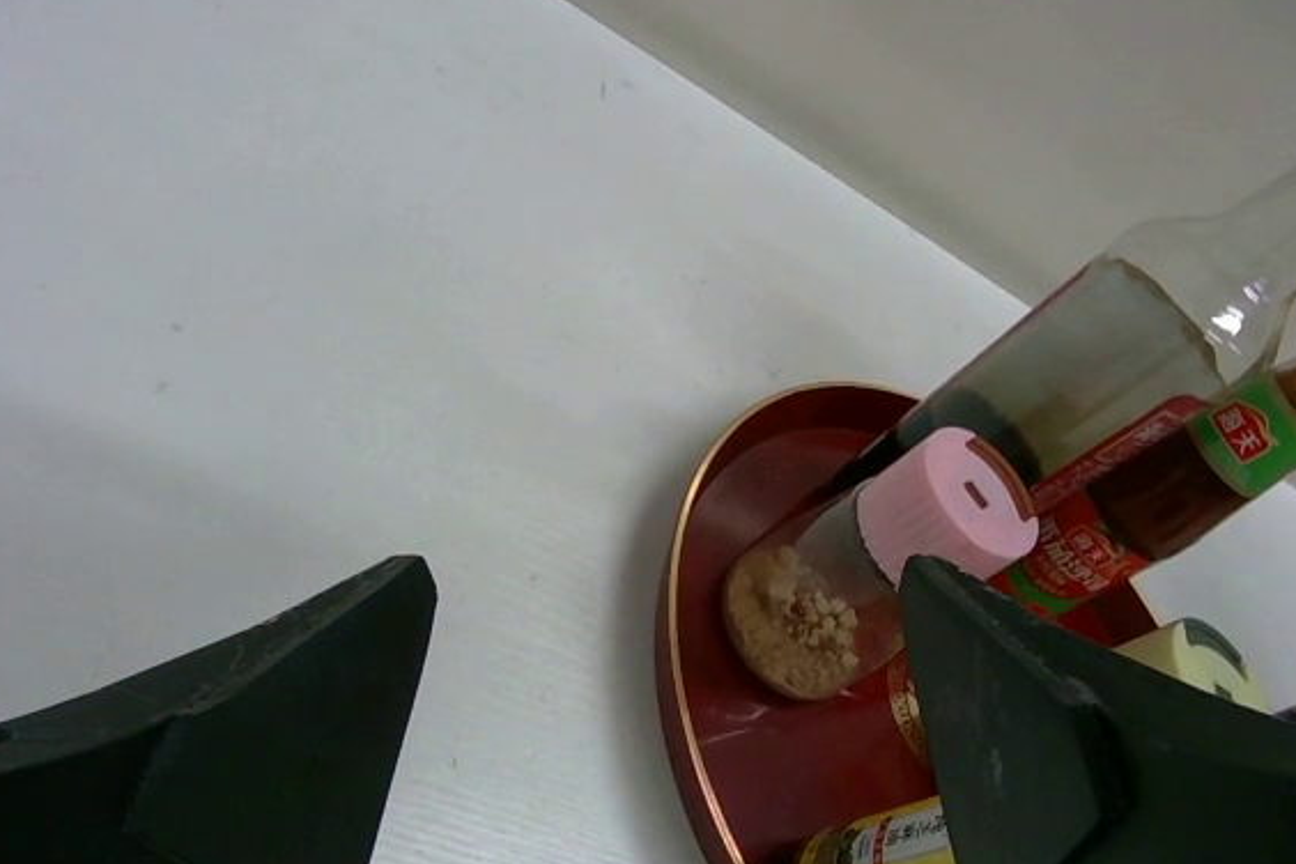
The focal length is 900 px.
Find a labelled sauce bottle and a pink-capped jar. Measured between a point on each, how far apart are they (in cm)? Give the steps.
Labelled sauce bottle: pixel (1179, 309), depth ~ 27.9 cm
Pink-capped jar: pixel (812, 612), depth ~ 30.6 cm
Offset in the image plane ~ 14.9 cm
Depth offset = 30.6 - 27.9 = 2.7 cm
Straight-line distance = sqrt(offset in the image plane**2 + depth offset**2) = sqrt(14.9**2 + 2.7**2) = 15.1 cm
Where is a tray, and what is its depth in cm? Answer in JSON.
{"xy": [770, 768], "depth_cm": 31.2}
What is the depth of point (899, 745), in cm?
35.0
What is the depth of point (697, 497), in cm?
34.6
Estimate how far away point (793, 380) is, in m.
0.44
